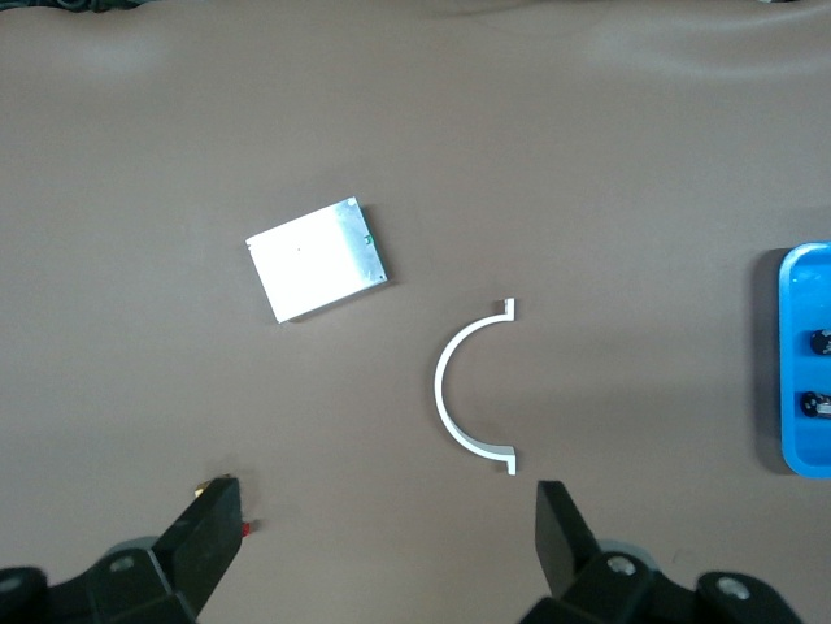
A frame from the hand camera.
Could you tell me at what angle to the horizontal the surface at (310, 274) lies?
around 1 deg
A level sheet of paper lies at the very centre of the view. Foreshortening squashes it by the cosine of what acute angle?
around 1 deg
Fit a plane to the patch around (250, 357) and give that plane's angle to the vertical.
around 90 deg
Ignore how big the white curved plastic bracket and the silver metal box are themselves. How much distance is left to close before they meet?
around 10.1 cm
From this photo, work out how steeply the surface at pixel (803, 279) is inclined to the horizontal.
around 1 deg
